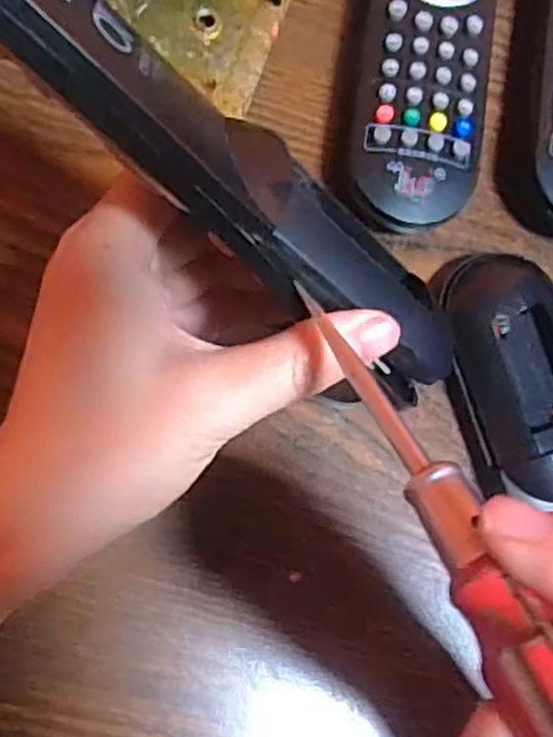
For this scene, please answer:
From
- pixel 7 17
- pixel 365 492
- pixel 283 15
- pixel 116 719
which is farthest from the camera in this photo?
pixel 283 15

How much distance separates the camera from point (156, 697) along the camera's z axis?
0.246 meters

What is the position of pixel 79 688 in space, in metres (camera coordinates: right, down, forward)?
(-0.071, 0.116, 0.242)

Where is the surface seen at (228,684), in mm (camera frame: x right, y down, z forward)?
(-18, 117, 252)

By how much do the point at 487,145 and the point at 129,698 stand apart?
26.3 cm

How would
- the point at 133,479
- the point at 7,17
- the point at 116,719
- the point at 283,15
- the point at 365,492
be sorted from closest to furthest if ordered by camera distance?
the point at 7,17
the point at 133,479
the point at 116,719
the point at 365,492
the point at 283,15

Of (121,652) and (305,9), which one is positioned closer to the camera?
(121,652)

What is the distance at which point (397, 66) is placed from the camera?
29.4cm

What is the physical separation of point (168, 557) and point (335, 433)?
8.0 cm

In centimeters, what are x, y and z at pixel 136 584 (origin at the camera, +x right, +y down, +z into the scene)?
(-5.2, 8.0, 25.4)

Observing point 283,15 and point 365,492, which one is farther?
point 283,15

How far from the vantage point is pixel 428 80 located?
294 millimetres

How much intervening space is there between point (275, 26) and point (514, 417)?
17.7 cm

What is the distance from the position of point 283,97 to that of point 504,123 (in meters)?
0.092

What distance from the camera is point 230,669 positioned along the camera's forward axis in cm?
25.3

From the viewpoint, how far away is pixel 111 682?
0.802 ft

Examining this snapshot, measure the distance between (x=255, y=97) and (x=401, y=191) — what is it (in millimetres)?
70

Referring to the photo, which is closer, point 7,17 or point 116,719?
point 7,17

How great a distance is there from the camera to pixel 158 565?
0.256 metres

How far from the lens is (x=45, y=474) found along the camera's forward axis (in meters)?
0.175

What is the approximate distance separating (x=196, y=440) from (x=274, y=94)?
18.0 cm

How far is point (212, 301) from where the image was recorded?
236mm

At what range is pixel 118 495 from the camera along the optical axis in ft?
0.586
